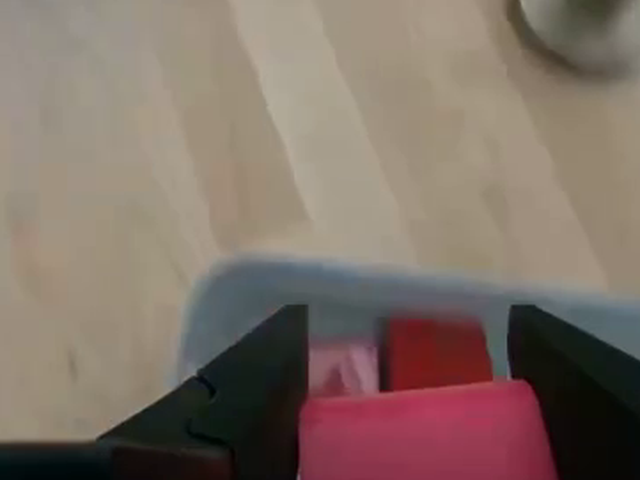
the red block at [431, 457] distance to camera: 8.5 centimetres.
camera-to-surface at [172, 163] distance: 31.0 centimetres.
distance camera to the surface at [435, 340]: 28.1 centimetres.
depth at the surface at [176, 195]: 30.5 centimetres.
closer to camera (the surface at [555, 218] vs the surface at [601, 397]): The surface at [601, 397].
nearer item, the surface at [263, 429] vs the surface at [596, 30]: The surface at [263, 429].
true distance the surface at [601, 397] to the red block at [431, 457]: 2.7 centimetres.
